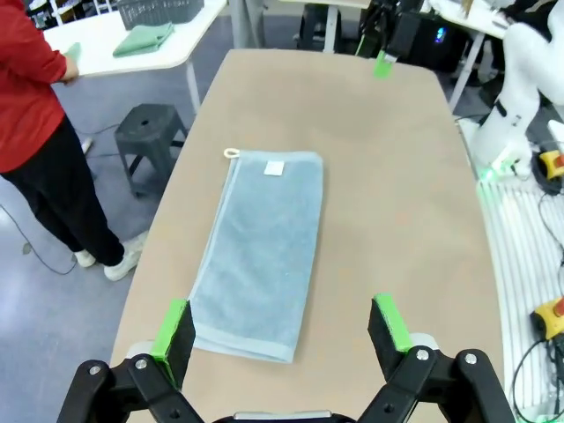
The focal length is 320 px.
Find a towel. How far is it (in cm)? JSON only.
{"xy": [260, 252], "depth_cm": 49.2}
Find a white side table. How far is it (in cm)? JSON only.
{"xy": [114, 44], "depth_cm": 93.2}
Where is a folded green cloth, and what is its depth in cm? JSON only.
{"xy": [146, 37], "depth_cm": 84.6}
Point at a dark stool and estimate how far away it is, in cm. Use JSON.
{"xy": [150, 132], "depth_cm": 130.1}
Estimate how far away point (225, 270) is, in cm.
47.5
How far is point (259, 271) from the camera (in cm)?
47.4
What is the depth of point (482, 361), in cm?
8.6
